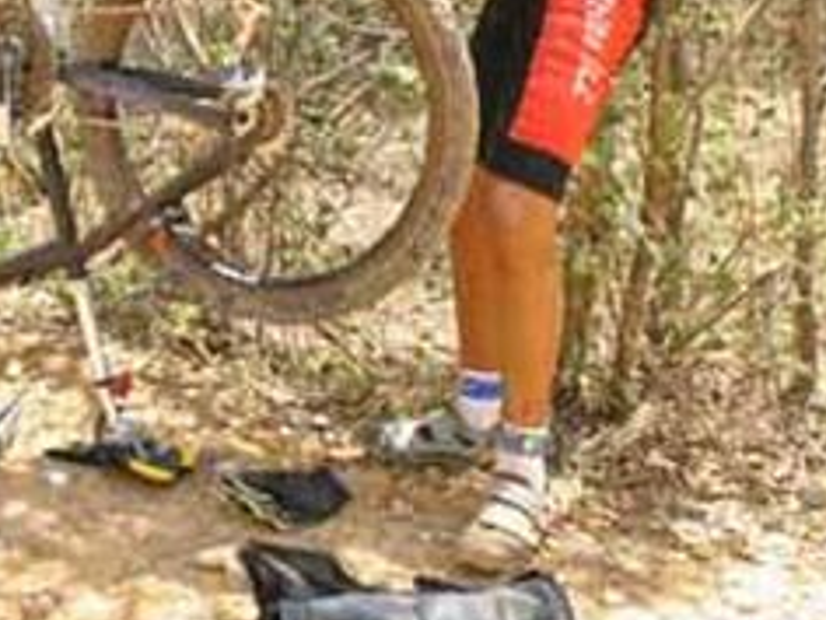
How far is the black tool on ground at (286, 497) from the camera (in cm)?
401.2
